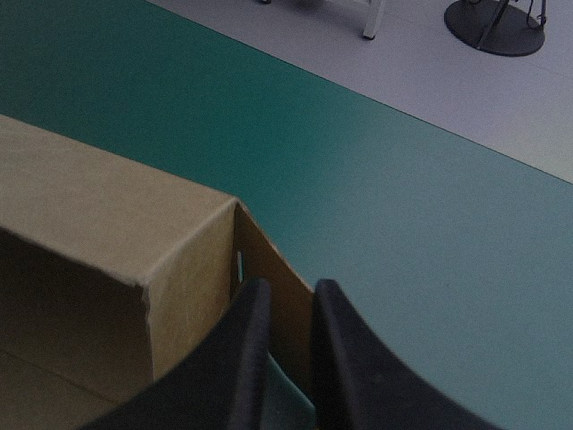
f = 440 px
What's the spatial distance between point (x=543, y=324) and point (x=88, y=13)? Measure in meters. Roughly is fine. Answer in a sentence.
The estimated distance from point (x=88, y=13) to point (x=543, y=324) is 0.72 m.
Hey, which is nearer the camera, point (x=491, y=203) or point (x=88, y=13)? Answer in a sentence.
Of point (x=491, y=203) and point (x=88, y=13), nearest the camera position is point (x=491, y=203).
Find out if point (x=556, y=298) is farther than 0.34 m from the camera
Yes.
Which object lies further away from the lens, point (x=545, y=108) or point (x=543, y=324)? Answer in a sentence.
Between point (x=545, y=108) and point (x=543, y=324), the object deeper in the scene is point (x=545, y=108).
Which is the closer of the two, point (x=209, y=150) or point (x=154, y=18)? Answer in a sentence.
Comparing point (x=209, y=150) and point (x=154, y=18), the smaller distance from the camera belongs to point (x=209, y=150).
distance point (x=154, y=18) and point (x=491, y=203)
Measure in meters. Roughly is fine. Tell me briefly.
Straight-line distance, point (x=154, y=18) to point (x=491, y=203): 0.55 m.
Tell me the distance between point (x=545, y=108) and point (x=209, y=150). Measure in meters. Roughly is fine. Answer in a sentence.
The vector from point (x=545, y=108) to point (x=209, y=150) has a length of 1.63 m.
